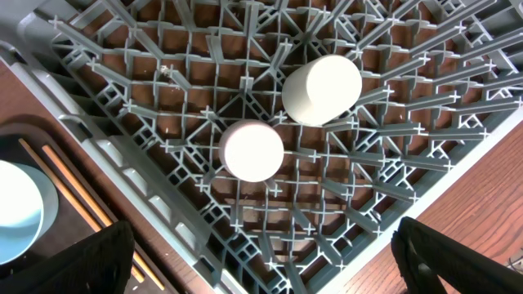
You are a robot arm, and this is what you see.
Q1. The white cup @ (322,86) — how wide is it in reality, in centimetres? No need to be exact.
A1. Approximately 6 cm.

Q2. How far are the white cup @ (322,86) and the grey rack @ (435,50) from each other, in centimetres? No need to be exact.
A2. Approximately 22 cm.

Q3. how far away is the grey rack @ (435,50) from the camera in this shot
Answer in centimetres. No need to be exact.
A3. Approximately 36 cm.

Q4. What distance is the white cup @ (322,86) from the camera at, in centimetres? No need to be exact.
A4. Approximately 26 cm.

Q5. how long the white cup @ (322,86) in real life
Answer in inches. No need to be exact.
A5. Approximately 4 in.

